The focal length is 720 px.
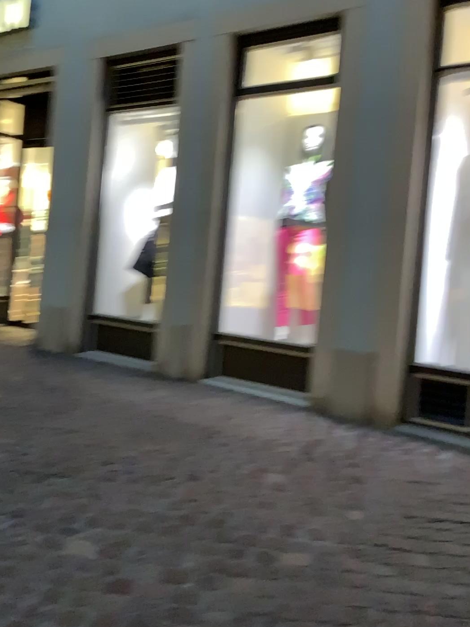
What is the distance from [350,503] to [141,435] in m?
1.24

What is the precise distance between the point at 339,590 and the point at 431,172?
3.04 meters

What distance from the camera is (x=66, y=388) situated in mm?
4916

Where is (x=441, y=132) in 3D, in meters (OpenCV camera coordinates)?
(1.34, -1.18, 4.64)

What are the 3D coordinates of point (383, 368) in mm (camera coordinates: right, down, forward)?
(908, 331, 4451)

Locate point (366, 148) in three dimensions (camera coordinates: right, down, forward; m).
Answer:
(0.84, -1.05, 4.53)

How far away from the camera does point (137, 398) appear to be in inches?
187

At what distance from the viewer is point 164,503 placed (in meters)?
3.04

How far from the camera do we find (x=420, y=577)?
259 cm

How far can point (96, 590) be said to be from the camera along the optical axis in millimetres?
2372

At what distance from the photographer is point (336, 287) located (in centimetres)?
465

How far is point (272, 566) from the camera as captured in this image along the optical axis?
102 inches

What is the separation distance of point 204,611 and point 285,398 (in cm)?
275

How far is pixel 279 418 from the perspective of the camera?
443 cm

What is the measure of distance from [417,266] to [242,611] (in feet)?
9.47

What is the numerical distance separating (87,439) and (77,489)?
67 centimetres

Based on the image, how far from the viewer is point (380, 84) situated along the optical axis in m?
4.45
